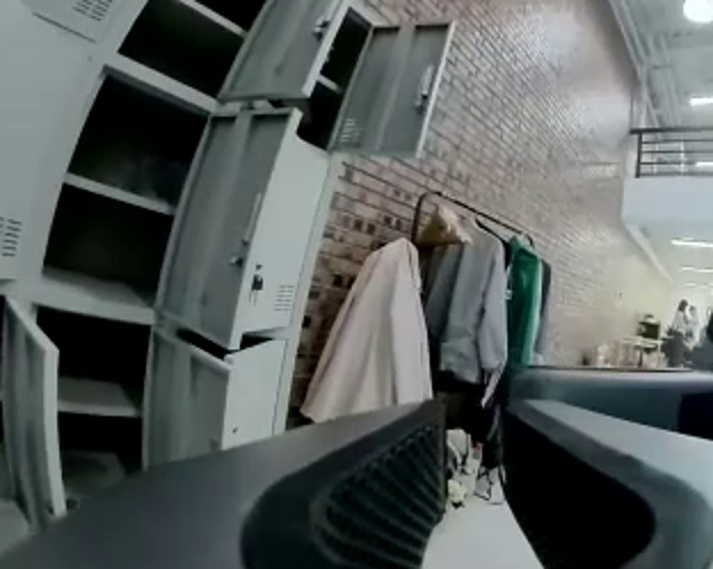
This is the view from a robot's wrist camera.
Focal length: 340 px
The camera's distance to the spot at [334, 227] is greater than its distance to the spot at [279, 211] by sixty-four centimetres.
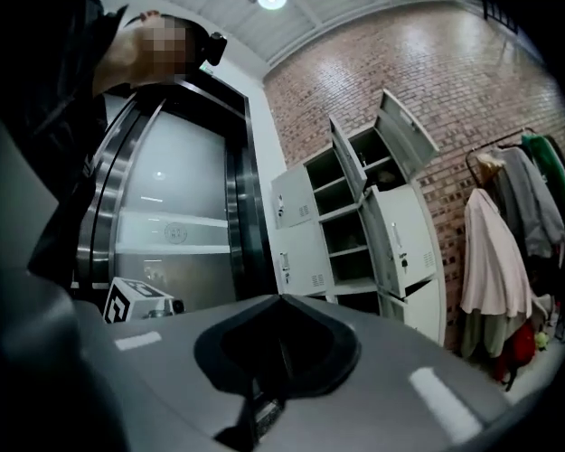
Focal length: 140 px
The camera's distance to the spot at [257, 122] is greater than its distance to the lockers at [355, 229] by fifty-four centimetres.
